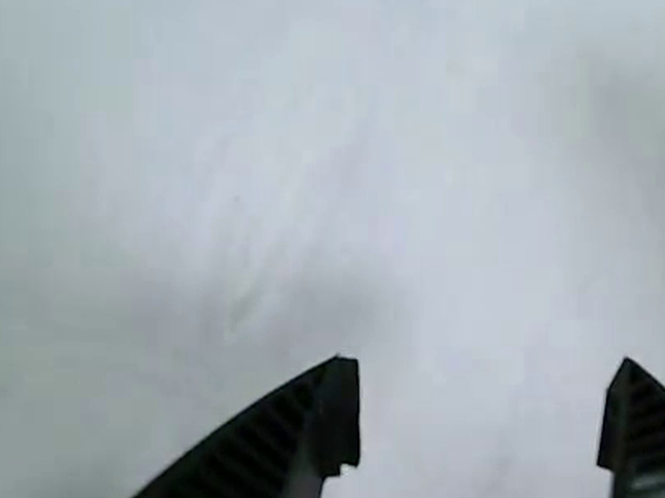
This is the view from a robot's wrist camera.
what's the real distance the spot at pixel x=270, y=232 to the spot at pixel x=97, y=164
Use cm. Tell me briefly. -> Looks like 4.9 cm.
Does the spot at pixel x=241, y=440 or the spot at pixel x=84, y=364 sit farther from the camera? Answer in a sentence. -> The spot at pixel x=84, y=364 is farther.
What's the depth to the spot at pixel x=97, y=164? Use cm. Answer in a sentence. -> I'd estimate 19.9 cm.
